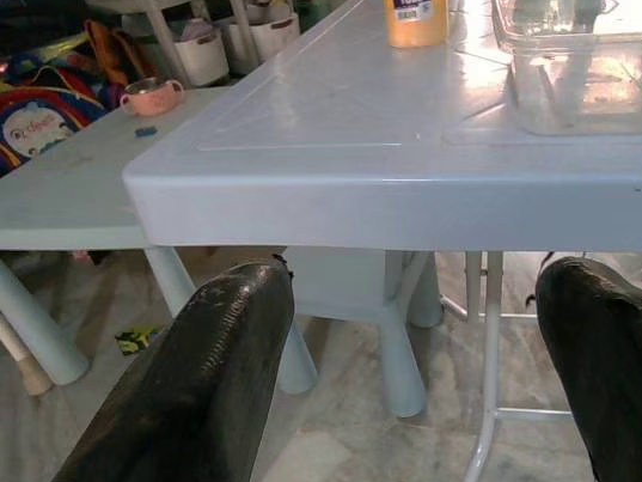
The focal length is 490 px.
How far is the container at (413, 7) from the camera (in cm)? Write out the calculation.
True span ≈ 5.2 cm
Edges: (386, 9), (447, 5)
Span in the image = √((447 − 386)² + (9 − 5)²) = 61 px
Depth = focal length × true span / span in the image = 490 × 5.2 / 61 = 41.8 cm
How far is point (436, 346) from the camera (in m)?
1.075
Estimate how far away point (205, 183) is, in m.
0.257
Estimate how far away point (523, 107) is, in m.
0.258
